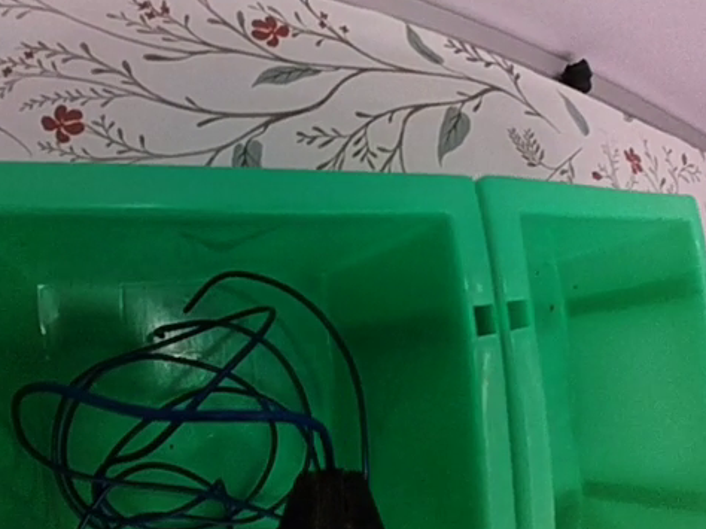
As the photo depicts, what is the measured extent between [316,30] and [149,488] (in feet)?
0.623

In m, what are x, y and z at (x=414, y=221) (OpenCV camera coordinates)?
(0.014, -0.010, 0.114)

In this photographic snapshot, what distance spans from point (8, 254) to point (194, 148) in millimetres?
89

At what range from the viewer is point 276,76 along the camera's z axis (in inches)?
7.57

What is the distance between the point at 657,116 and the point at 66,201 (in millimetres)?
407

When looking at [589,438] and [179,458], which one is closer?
[179,458]

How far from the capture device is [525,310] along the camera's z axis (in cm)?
11.7

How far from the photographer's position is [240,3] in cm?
19.2

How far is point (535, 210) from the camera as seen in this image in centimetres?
12.6

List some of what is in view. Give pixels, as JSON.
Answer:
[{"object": "coil", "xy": [183, 406]}]

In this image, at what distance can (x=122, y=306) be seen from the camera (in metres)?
0.147

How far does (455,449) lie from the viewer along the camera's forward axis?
0.375 feet

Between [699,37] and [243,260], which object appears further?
[699,37]

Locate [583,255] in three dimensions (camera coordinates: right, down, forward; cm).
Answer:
(10.5, -0.3, 21.6)

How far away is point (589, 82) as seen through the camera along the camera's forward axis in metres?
0.296

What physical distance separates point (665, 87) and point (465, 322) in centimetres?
34.1

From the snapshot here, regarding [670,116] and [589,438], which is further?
[670,116]

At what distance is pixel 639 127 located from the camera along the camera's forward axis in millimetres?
301
